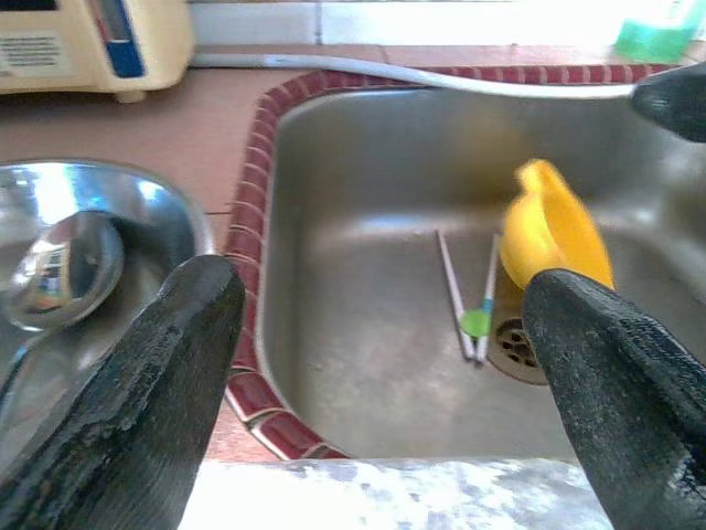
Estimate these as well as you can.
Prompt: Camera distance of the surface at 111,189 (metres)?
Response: 0.190 m.

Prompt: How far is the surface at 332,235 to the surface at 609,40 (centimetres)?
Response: 33.2 cm.

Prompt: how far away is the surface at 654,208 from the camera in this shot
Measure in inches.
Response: 17.3 in.

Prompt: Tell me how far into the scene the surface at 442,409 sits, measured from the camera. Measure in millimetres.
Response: 322 mm.

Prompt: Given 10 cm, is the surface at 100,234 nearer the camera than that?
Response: Nope.

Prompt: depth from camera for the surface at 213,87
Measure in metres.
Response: 0.337 m.

